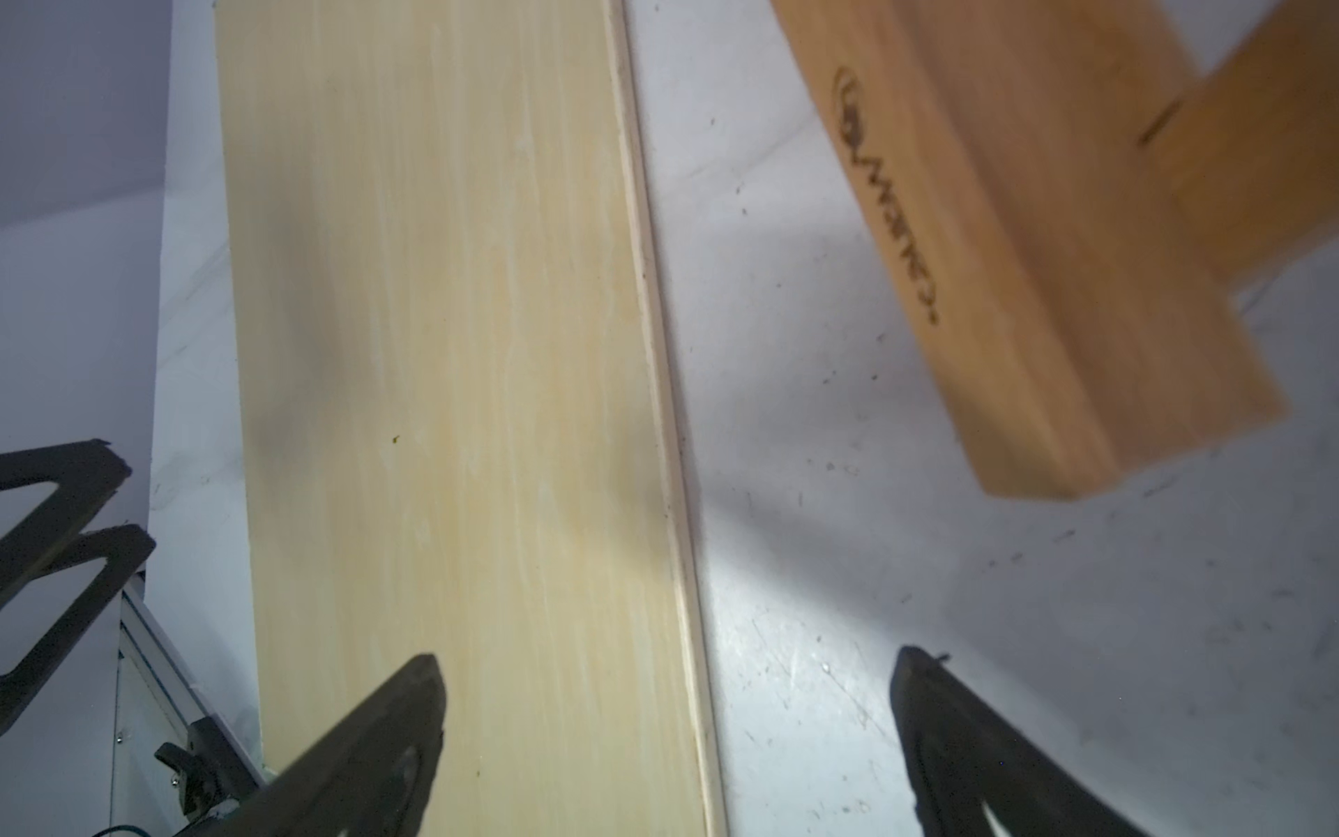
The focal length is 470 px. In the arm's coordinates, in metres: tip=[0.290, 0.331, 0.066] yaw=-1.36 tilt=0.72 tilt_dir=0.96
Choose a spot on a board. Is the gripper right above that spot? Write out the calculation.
Board: at (462, 457)
Spot straight below the gripper: (745, 607)
Gap right in the picture ≈ -0.120 m
Gap up in the picture ≈ 0.036 m
Picture right, in the arm's axes = (cos(yaw), sin(yaw)) = (cos(-1.36), sin(-1.36)) = (0.209, -0.978)
Picture up, in the arm's axes = (-sin(yaw), cos(yaw)) = (0.978, 0.209)
Move = gap right * picture right + gap up * picture up = -0.120 * (0.209, -0.978) + 0.036 * (0.978, 0.209) = (0.010, 0.125) m
New position = tip + move = (0.290, 0.331) + (0.010, 0.125) = (0.300, 0.456) m
Distance to move = sqrt(0.010^2 + 0.125^2) = 0.125 m
Lined up (within 0.02 m)? 0.125 >= 0.02, so no
